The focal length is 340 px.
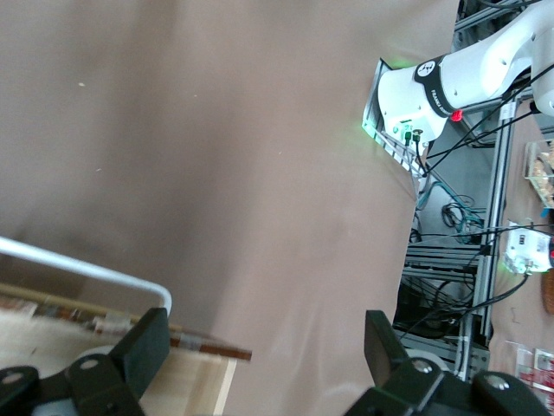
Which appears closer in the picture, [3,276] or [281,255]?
[3,276]

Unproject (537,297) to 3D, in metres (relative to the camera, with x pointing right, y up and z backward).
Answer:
(0.876, -0.292, -1.131)

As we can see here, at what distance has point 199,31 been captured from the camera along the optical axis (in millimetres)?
508

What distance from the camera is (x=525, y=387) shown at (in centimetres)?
9.2

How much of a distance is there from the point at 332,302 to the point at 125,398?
0.603 m

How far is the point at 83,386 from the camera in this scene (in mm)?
101

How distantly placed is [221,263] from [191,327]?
0.324 feet

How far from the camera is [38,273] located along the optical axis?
36.9cm

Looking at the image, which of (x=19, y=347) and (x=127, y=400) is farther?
(x=19, y=347)

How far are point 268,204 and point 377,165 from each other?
33.1 cm

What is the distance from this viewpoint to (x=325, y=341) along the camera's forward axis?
0.642 meters

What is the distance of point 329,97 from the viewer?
682 millimetres

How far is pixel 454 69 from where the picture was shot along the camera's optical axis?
0.633 m

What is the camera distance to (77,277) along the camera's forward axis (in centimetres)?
39.2

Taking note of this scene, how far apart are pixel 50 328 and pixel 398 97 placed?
0.733m

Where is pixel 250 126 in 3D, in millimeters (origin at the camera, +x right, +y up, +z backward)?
(-48, 141, -559)

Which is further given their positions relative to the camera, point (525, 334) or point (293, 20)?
point (525, 334)
